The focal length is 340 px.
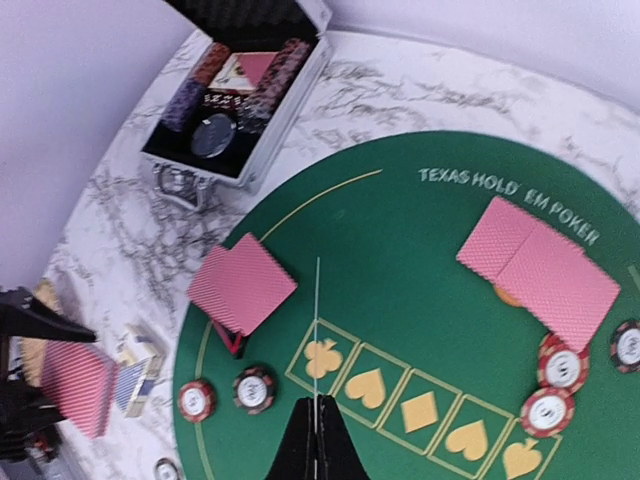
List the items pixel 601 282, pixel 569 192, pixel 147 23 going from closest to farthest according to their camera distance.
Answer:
pixel 601 282
pixel 569 192
pixel 147 23

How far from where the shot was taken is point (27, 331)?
0.569ft

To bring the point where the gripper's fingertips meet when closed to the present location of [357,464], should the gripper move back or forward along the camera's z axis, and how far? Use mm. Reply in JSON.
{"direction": "back", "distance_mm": 33}

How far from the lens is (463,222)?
26.2 cm

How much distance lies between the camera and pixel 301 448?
6.6 cm

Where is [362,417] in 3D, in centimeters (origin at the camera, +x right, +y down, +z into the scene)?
(4.0, 14.1, 24.3)

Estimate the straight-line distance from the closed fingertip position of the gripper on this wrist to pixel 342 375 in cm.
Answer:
17.8

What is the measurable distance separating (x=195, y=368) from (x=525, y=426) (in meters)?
0.30

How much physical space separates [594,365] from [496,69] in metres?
0.29

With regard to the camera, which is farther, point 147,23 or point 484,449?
point 147,23

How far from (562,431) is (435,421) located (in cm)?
10.1

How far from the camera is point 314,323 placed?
282 millimetres

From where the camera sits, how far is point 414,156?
0.30 m

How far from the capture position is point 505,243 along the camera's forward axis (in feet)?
0.78

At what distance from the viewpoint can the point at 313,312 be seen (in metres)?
0.29

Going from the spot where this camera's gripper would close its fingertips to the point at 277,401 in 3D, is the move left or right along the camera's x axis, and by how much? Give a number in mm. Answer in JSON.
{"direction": "left", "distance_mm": 30}

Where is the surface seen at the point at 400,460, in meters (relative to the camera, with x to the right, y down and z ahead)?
(0.068, 0.170, 0.220)

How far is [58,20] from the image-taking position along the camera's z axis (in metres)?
0.38

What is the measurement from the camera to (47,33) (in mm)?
377

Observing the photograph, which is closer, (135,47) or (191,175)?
(191,175)

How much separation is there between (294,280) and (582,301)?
0.791 ft

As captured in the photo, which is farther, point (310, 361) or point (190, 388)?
point (190, 388)

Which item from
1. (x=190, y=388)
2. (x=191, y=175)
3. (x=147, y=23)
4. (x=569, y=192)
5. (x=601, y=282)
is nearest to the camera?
(x=601, y=282)

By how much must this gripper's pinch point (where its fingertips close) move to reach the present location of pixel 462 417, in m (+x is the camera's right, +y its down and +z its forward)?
(0.110, 0.081, 0.120)

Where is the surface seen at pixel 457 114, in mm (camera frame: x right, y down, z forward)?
(140, -118, 296)

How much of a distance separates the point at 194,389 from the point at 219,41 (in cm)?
45.4

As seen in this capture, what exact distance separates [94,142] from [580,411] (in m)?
0.77
